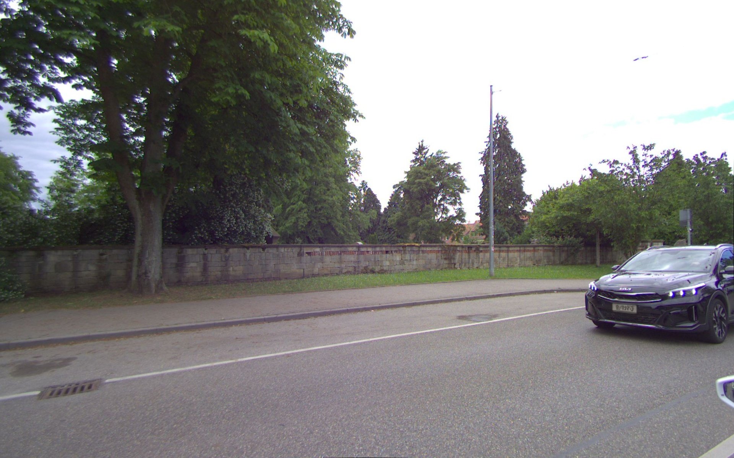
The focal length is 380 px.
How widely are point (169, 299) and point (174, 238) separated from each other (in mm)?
3941

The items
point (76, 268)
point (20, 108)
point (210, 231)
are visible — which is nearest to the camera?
point (20, 108)

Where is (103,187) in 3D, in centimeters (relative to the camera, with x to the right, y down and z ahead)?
(-891, -144, 1261)

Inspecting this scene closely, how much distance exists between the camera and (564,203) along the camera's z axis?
28.1 m

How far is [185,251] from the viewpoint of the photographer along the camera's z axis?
12.8 metres

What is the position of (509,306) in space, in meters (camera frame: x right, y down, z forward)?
(3.55, 1.82, 9.55)

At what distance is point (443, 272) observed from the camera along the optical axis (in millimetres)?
16629

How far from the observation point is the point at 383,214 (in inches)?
2753

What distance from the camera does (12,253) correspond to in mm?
9987

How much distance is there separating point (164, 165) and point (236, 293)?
188 inches

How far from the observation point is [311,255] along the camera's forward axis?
599 inches

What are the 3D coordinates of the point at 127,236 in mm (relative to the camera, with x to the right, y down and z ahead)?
(-8037, 138, 12454)

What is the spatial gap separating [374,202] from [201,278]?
206 ft

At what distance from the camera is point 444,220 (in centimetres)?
5679

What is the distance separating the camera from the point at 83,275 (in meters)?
11.4

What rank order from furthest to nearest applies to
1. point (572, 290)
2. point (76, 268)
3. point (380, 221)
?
point (380, 221) → point (572, 290) → point (76, 268)

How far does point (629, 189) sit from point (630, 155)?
5.59 ft

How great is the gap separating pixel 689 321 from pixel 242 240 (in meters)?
13.5

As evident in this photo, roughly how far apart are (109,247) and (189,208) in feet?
8.45

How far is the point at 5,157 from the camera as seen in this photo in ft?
151

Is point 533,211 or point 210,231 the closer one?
point 210,231

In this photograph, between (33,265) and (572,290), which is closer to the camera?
(33,265)

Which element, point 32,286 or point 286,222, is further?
point 286,222
